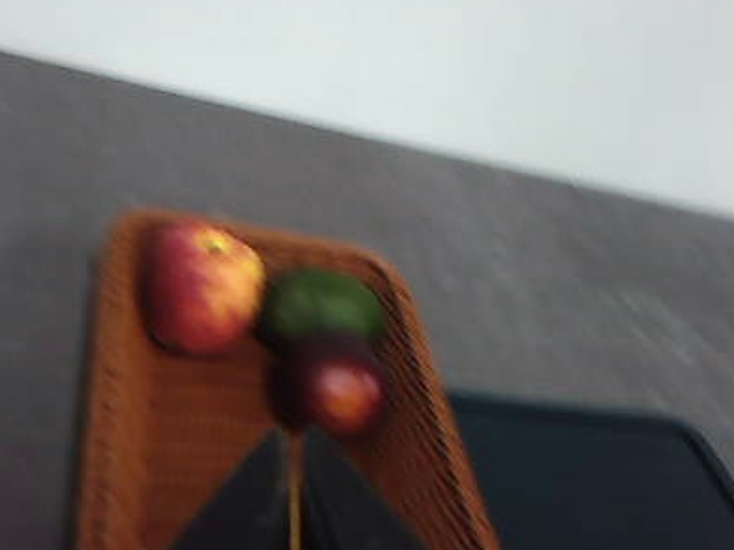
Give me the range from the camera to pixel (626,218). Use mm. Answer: 940mm
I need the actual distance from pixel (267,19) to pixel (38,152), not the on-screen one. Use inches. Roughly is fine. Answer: 10in
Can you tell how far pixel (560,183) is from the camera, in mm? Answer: 952mm
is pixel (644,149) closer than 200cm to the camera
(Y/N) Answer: Y
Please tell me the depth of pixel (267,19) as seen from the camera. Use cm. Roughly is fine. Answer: 76cm
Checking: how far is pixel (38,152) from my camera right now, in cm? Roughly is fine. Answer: 63cm
